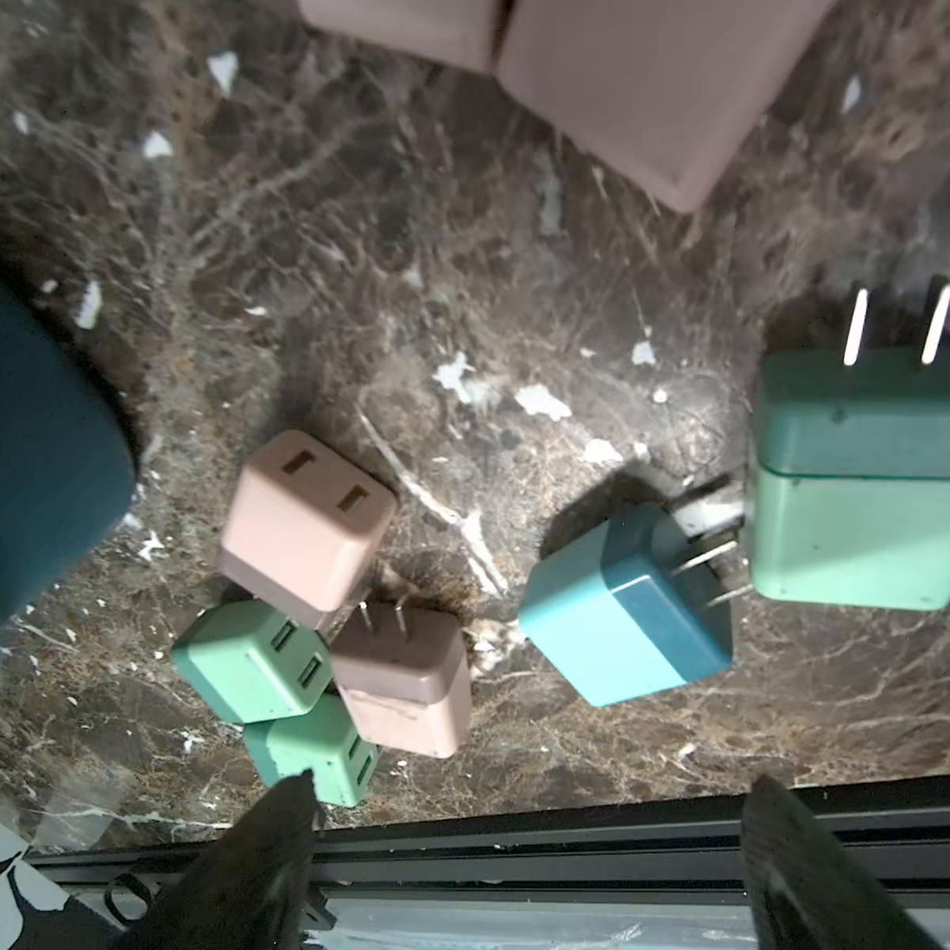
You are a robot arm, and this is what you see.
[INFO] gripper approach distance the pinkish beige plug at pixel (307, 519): 65 millimeters
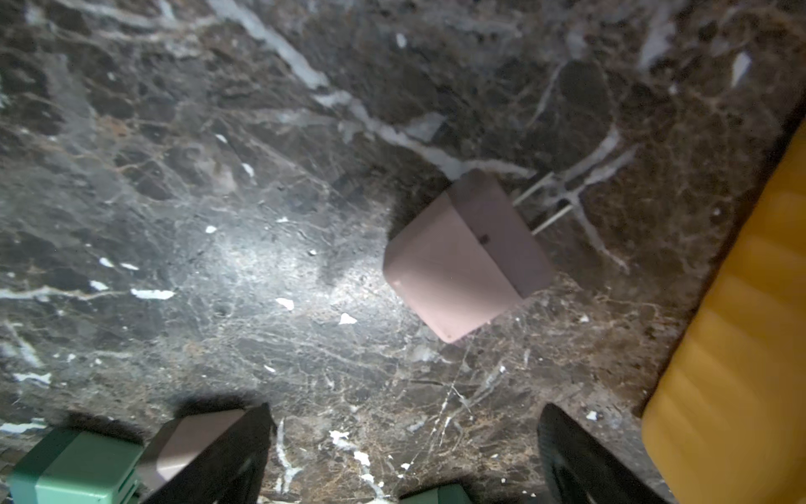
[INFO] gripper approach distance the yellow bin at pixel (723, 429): 10 millimeters
